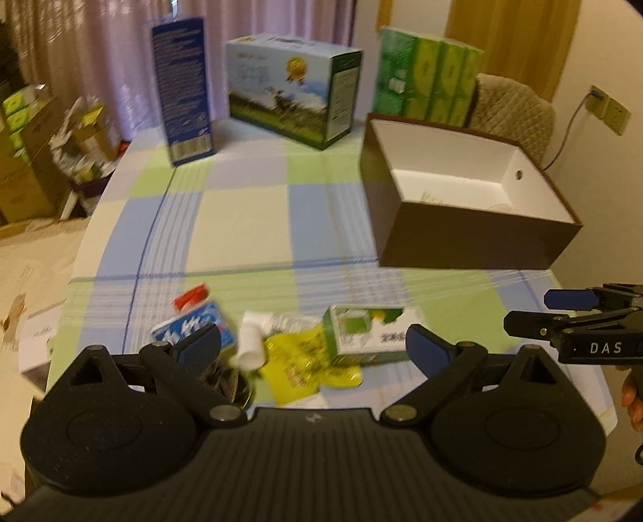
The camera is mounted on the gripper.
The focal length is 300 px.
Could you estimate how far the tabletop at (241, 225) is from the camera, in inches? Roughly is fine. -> About 17 inches from the camera.
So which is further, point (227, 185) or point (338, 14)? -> point (338, 14)
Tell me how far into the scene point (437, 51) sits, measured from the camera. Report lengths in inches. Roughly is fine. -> That's 18 inches.
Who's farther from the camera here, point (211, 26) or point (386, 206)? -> Point (211, 26) is farther.
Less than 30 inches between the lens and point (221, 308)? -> yes
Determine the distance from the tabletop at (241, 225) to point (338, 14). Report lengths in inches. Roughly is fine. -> I'd say 50 inches.
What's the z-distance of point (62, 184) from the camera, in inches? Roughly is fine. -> 34 inches from the camera.
